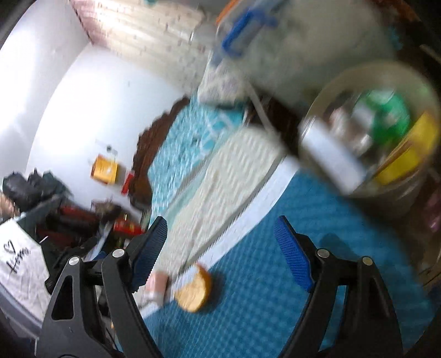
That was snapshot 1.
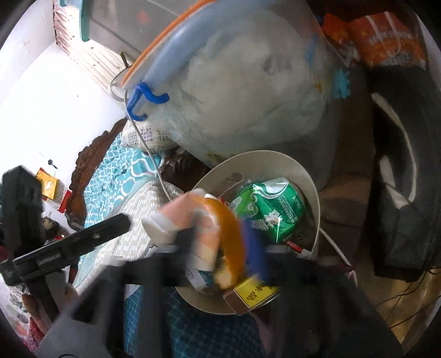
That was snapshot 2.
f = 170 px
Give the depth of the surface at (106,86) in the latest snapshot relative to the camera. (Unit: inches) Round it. 66 inches
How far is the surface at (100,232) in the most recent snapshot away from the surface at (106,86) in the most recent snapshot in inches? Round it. 98 inches
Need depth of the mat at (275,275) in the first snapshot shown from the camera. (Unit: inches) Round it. 6 inches
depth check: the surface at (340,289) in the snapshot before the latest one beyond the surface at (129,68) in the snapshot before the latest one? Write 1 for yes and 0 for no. 0
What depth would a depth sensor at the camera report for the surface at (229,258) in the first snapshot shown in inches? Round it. 9 inches
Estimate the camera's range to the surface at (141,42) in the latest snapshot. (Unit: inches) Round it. 9 inches
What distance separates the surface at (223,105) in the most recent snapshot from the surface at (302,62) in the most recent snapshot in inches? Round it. 6 inches
